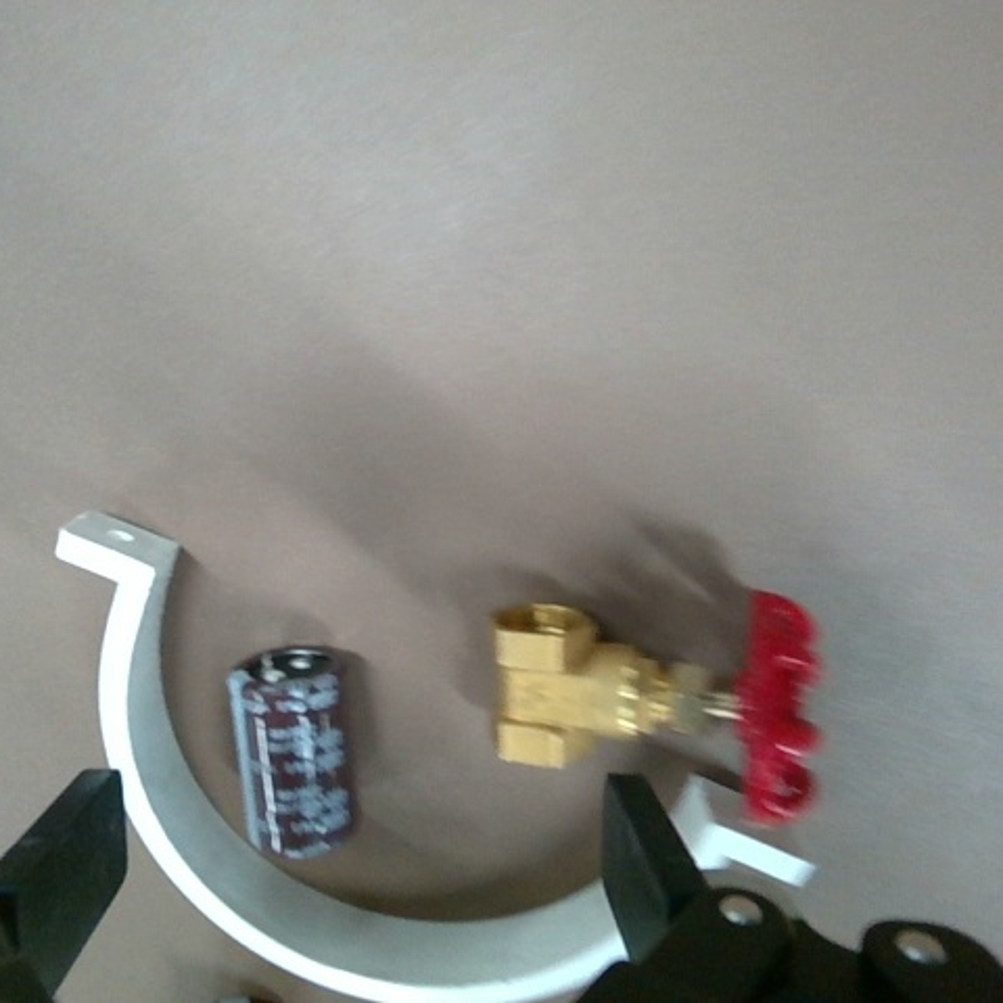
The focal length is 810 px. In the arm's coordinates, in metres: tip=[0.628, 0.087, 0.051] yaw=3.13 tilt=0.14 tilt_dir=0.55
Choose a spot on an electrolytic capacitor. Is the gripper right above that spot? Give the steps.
Electrolytic capacitor: at (291, 751)
Spot straight below the gripper: (401, 702)
Offset right in the image ≈ -0.024 m
Offset up in the image ≈ -0.002 m
Image right, in the arm's axes = (cos(yaw), sin(yaw)) = (cos(3.13), sin(3.13)) = (-1.000, 0.012)
Image up, in the arm's axes = (-sin(yaw), cos(yaw)) = (-0.012, -1.000)
Move = offset right · image right + offset up · image up = -0.024 · (-1.000, 0.012) + (-0.002) · (-0.012, -1.000) = (0.024, 0.002) m
New position = tip + move = (0.628, 0.087) + (0.024, 0.002) = (0.652, 0.089) m
Distance to move = √(0.024² + 0.002²) = 0.024 m
Lined up (within 0.02 m)? 0.024 ≥ 0.02, so no
